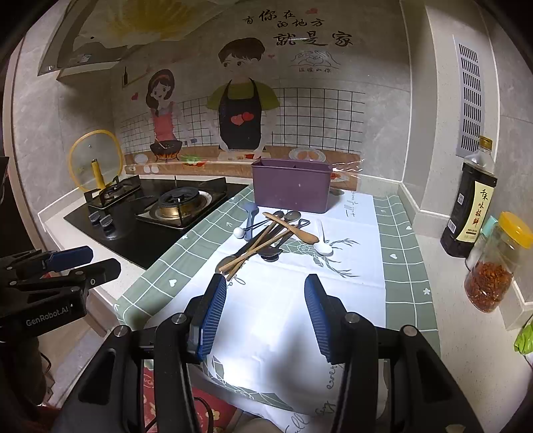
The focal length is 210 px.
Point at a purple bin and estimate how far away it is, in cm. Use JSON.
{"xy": [283, 184], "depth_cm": 46.7}
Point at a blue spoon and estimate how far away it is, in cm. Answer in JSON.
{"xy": [250, 206], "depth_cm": 49.1}
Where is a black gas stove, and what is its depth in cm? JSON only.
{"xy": [137, 218], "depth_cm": 48.6}
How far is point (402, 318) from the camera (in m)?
0.22
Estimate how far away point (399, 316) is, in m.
0.22
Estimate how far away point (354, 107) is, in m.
0.48
